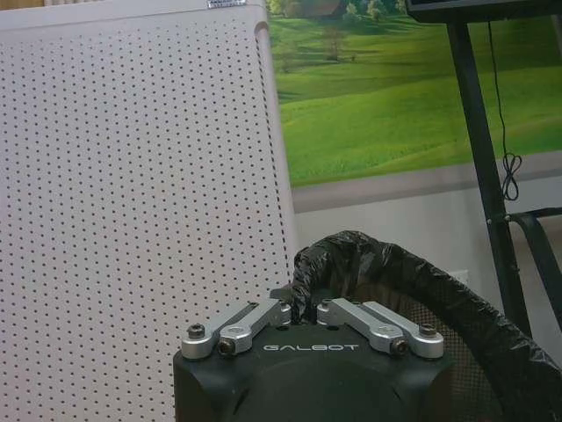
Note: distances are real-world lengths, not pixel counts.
Between the spot at x=345, y=40 and the spot at x=301, y=219, the distance is 64 centimetres.
The camera is separated from the spot at x=70, y=193 by 57 centimetres.
The distance between the camera and the spot at x=202, y=69 comes out to 60 centimetres.
